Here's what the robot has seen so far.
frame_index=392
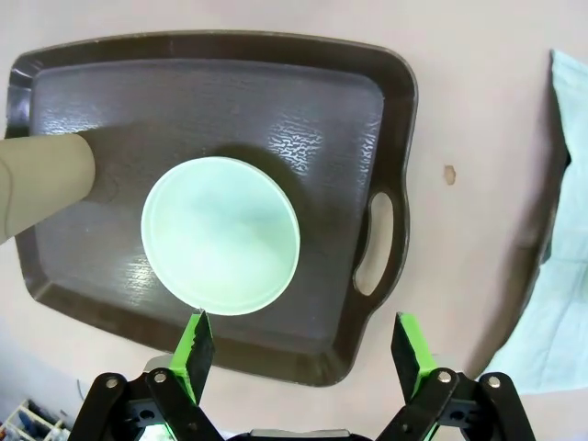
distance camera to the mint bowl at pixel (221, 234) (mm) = 238
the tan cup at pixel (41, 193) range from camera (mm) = 200
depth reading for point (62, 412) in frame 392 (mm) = 1944
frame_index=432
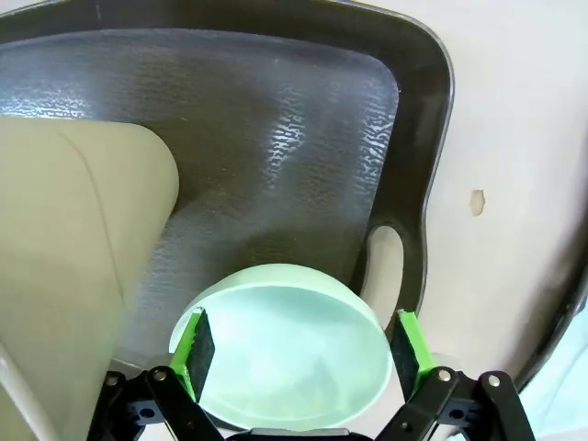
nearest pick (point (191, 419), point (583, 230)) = point (191, 419)
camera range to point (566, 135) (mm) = 153
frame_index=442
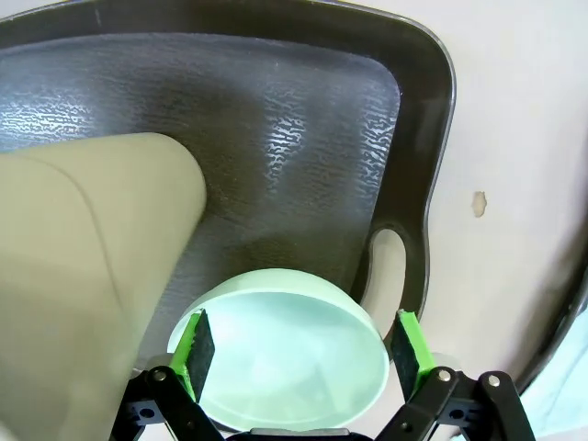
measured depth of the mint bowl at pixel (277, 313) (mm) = 166
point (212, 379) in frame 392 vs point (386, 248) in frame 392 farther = point (212, 379) in frame 392
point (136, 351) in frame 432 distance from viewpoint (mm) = 237
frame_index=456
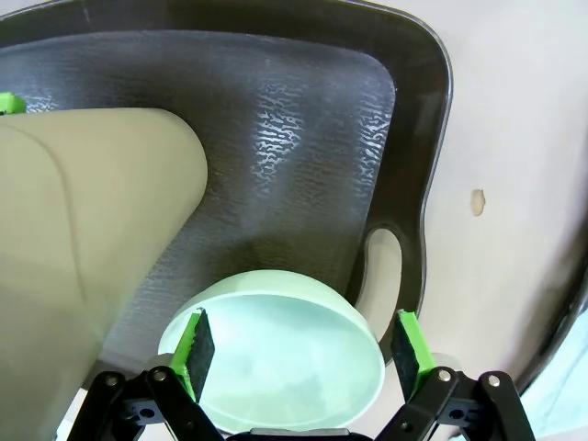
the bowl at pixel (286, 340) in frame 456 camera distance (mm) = 179
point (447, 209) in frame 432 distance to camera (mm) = 178
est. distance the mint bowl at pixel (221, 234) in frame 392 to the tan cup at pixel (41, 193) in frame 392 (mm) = 146
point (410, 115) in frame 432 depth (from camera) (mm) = 151
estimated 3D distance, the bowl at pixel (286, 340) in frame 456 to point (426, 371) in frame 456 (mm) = 98
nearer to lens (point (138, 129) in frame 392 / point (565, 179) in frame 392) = point (565, 179) in frame 392
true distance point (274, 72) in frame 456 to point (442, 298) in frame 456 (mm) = 164
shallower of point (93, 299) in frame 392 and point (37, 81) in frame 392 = point (37, 81) in frame 392
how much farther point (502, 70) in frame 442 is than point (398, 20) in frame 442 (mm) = 27
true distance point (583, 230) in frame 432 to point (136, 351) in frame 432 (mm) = 353
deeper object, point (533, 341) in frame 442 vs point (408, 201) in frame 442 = point (533, 341) in frame 442
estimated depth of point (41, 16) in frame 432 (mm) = 128
